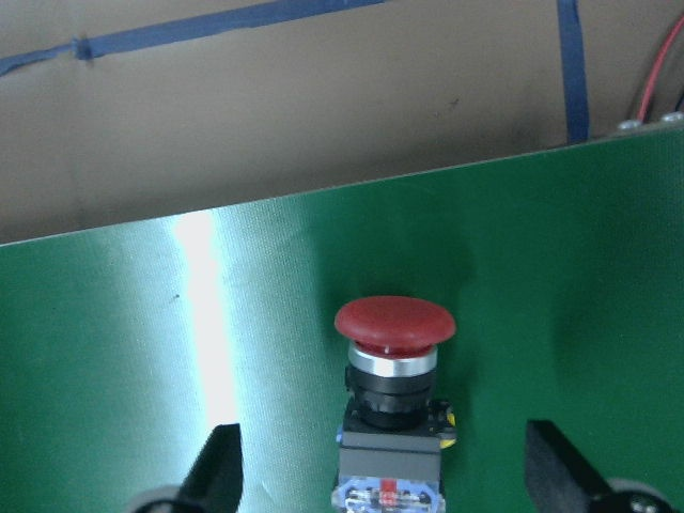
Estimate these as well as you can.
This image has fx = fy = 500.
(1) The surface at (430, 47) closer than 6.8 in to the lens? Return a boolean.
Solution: false
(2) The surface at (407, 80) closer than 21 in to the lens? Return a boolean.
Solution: true
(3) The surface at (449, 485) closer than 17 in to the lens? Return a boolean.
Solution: true
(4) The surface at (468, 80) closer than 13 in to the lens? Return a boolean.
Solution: true
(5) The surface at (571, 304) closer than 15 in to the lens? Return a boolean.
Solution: true
